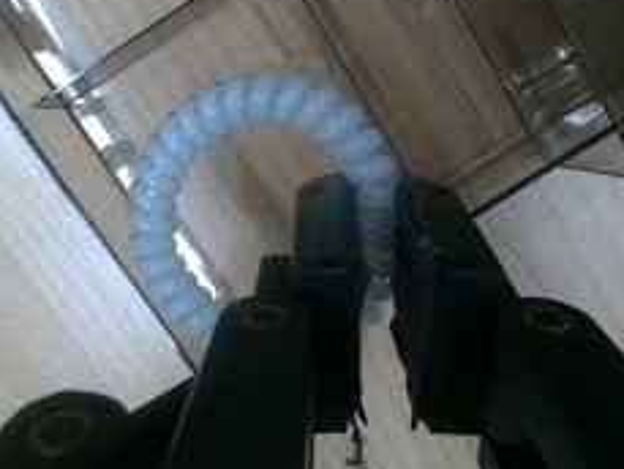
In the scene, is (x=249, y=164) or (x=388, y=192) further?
(x=249, y=164)

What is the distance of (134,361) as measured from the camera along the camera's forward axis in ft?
0.545

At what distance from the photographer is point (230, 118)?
0.102m

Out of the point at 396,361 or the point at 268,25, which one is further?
the point at 396,361

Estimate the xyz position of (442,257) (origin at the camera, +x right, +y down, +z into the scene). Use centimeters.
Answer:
(1.8, 0.3, 8.0)

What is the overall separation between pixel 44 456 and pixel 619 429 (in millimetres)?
53

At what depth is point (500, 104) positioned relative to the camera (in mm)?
158

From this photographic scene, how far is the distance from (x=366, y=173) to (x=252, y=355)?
0.154ft

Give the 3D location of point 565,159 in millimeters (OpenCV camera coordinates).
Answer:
(57, -17, 133)

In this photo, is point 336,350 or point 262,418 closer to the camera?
point 262,418

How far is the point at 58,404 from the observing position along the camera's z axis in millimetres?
62

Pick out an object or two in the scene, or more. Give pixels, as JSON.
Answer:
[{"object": "pale blue spiral hair tie", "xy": [216, 164]}]

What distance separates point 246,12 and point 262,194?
4.7 cm

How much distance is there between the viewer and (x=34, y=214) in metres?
0.155

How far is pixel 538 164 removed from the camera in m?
0.163

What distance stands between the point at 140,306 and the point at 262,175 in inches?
1.94

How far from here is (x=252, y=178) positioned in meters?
0.157

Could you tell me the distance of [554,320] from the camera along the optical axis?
2.88 inches
